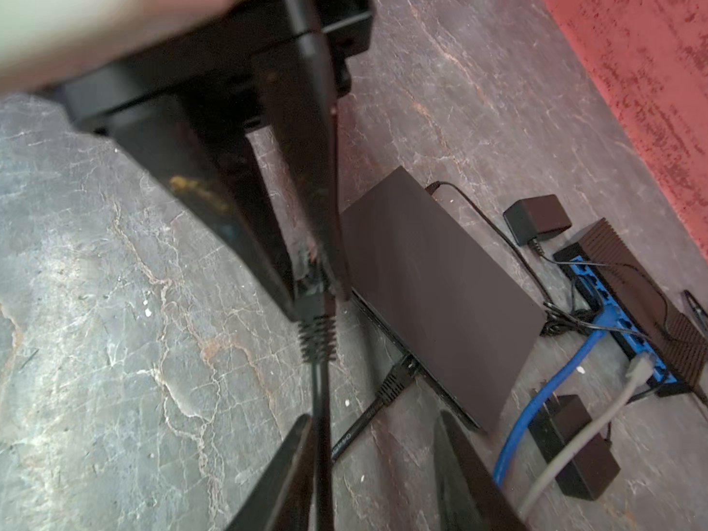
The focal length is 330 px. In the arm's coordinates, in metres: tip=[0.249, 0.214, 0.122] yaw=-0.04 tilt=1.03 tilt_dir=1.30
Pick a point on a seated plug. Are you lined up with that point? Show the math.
Seated plug: pixel (393, 382)
Spot straight below the gripper: (296, 441)
Offset right in the image ≈ 0.053 m
Offset up in the image ≈ 0.029 m
Image right, in the arm's axes = (cos(yaw), sin(yaw)) = (cos(-0.04), sin(-0.04)) = (0.999, -0.040)
Image up, in the arm's axes = (-sin(yaw), cos(yaw)) = (0.040, 0.999)
Move = offset right × image right + offset up × image up = 0.053 × (0.999, -0.040) + 0.029 × (0.040, 0.999) = (0.054, 0.027) m
Goal = tip + move = (0.249, 0.214) + (0.054, 0.027) = (0.303, 0.241) m
Distance to move = √(0.054² + 0.027²) = 0.060 m
Lined up (within 0.02 m)? 0.060 ≥ 0.02, so no
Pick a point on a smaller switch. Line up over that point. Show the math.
Smaller switch: pixel (633, 298)
Spot straight below the gripper: (296, 441)
Offset right in the image ≈ 0.278 m
Offset up in the image ≈ 0.101 m
Image right, in the arm's axes = (cos(yaw), sin(yaw)) = (cos(-0.04), sin(-0.04)) = (0.999, -0.040)
Image up, in the arm's axes = (-sin(yaw), cos(yaw)) = (0.040, 0.999)
Move = offset right × image right + offset up × image up = 0.278 × (0.999, -0.040) + 0.101 × (0.040, 0.999) = (0.282, 0.090) m
Goal = tip + move = (0.249, 0.214) + (0.282, 0.090) = (0.531, 0.304) m
Distance to move = √(0.282² + 0.090²) = 0.296 m
Lined up already (within 0.02 m)? 0.296 ≥ 0.02, so no
